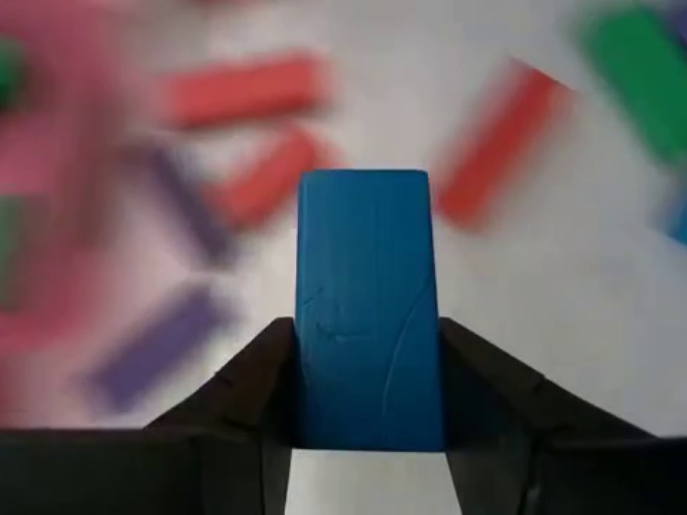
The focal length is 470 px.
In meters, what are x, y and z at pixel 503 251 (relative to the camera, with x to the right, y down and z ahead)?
(0.079, -0.003, 0.238)

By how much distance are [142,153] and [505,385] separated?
0.225 m

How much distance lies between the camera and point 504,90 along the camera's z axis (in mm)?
244

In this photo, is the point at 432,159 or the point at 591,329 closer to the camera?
the point at 591,329

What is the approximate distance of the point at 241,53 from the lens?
267 mm

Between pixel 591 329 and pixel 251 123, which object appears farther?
pixel 251 123

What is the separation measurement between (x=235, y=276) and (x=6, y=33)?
19.1 centimetres

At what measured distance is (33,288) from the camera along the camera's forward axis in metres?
0.235

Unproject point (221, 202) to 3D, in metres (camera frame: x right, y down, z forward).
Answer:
(-0.062, -0.028, 0.230)

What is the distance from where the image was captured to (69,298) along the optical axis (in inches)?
9.20

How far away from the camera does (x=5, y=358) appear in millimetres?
226

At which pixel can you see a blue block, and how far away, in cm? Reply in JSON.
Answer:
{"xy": [365, 309], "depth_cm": 9.3}

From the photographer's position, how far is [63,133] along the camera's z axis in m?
0.253

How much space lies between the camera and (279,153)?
0.236 m

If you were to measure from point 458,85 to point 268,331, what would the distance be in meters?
0.213

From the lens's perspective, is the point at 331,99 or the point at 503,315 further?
the point at 331,99

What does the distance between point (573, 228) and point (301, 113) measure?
15.4cm

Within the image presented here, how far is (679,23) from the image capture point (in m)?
0.251
